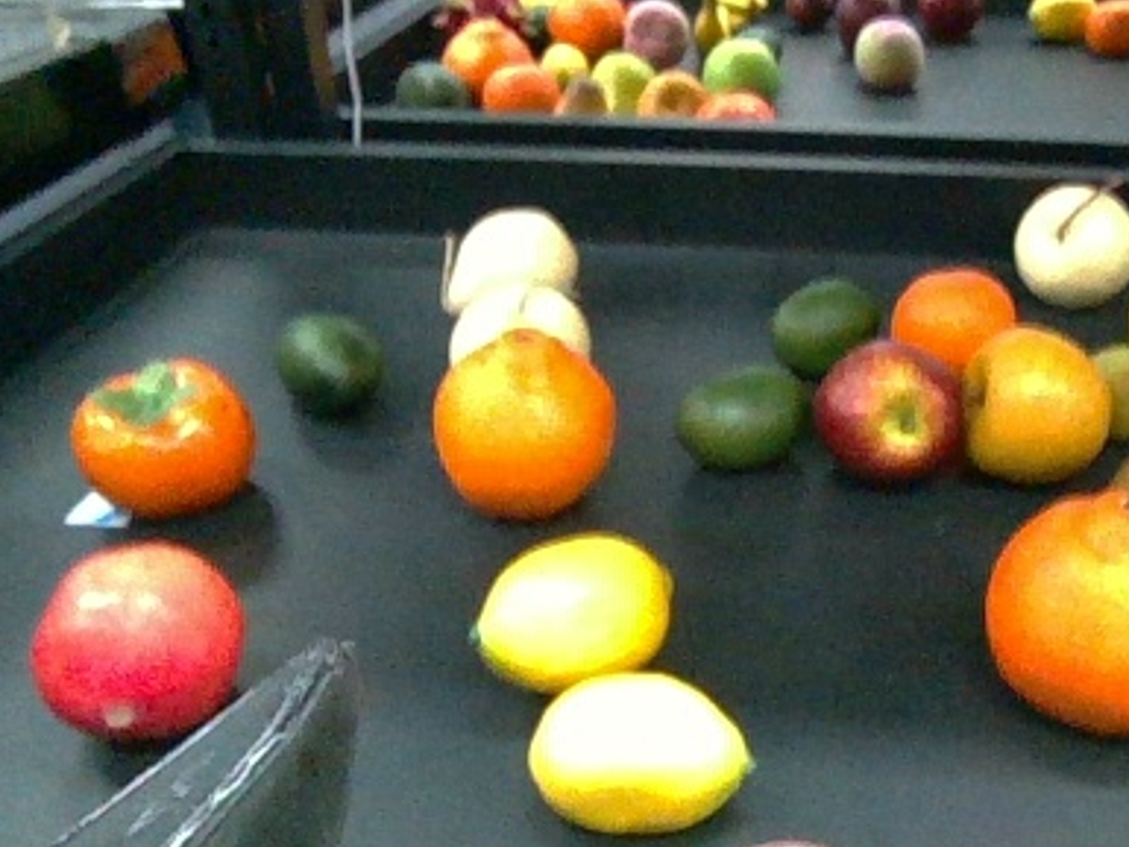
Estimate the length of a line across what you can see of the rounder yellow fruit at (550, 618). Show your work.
Real size ≈ 9.5 cm
Endpoints: (476, 641), (673, 580)
Apparent size = sqrt((673 - 476)^2 + (641 - 580)^2) = 206 px
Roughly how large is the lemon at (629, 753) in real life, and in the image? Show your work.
Real size ≈ 8.6 cm
Endpoints: (529, 753), (749, 753)
Apparent size = 749 - 529 = 220 px
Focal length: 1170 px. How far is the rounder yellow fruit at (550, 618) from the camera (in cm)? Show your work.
Distance from the camera = focal length * real size / apparent size = 1170 * 9.5 / 206 = 54.0 cm
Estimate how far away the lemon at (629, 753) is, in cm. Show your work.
Distance from the camera = focal length * real size / apparent size = 1170 * 8.6 / 220 = 45.7 cm
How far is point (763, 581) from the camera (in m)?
0.61
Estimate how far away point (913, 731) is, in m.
0.52
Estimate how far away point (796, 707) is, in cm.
53.1
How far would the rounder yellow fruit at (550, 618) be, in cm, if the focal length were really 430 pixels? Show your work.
Distance from the camera = focal length * real size / apparent size = 430 * 9.5 / 206 = 19.8 cm
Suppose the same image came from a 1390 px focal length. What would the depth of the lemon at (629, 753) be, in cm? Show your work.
Distance from the camera = focal length * real size / apparent size = 1390 * 8.6 / 220 = 54.3 cm
